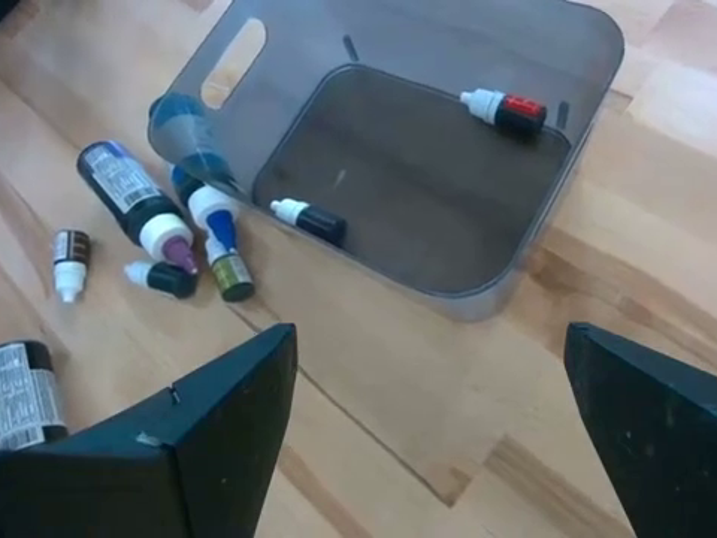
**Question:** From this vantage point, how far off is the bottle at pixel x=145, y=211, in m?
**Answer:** 0.291

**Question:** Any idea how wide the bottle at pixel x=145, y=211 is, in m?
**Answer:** 0.031

